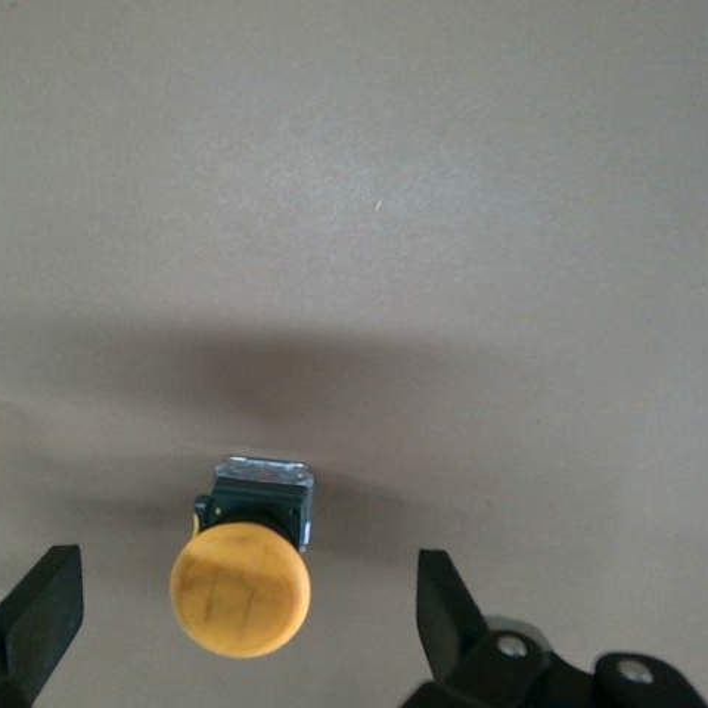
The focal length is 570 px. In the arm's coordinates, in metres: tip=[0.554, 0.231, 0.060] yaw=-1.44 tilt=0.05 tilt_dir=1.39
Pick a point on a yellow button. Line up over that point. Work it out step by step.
Yellow button: pixel (241, 587)
Where the gripper would land: (255, 564)
Gap right in the picture ≈ -0.003 m
Gap up in the picture ≈ -0.003 m
Picture right, in the arm's axes = (cos(yaw), sin(yaw)) = (cos(-1.44), sin(-1.44)) = (0.130, -0.991)
Picture up, in the arm's axes = (-sin(yaw), cos(yaw)) = (0.991, 0.130)
Move = gap right × picture right + gap up × picture up = -0.003 × (0.130, -0.991) + (-0.003) × (0.991, 0.130) = (-0.003, 0.003) m
Goal = tip + move = (0.554, 0.231) + (-0.003, 0.003) = (0.551, 0.234) m
Length of the move = √((-0.003)² + 0.003²) = 0.004 m
Lined up already (within 0.02 m)? 0.004 < 0.02, so yes
